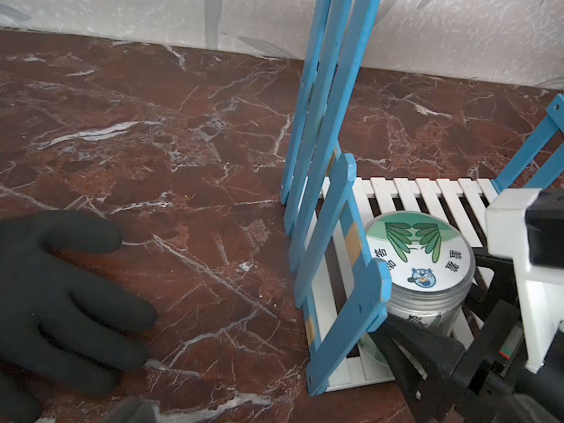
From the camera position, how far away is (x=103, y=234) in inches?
12.29

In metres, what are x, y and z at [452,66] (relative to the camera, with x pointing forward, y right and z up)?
(0.669, 0.340, 0.267)

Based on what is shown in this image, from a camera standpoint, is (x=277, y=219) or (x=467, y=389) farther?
(x=277, y=219)

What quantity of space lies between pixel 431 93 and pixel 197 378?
544 mm

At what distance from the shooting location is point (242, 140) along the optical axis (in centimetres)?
45.5

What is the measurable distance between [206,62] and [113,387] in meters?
0.42

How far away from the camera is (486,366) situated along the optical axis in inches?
7.34

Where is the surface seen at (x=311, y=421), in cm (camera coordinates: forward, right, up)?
(27.6, 2.5, -15.4)

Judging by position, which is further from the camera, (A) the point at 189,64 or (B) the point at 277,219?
(A) the point at 189,64

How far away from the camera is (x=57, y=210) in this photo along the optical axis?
32.6cm

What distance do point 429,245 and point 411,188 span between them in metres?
0.19

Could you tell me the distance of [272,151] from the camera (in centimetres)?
44.9

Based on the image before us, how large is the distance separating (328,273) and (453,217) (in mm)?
181

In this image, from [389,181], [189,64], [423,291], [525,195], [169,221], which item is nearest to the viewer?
[525,195]

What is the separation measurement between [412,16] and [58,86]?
0.54m

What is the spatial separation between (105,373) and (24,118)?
0.973 feet

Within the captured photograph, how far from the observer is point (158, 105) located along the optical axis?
18.44 inches

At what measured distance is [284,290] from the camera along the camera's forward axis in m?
0.34

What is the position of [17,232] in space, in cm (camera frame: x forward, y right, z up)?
(31.0, -20.6, -1.6)

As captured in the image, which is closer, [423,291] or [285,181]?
[423,291]

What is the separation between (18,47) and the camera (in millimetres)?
493

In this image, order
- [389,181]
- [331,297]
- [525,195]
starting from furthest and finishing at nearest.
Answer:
[389,181], [331,297], [525,195]

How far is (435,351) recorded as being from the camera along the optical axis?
19.5 cm
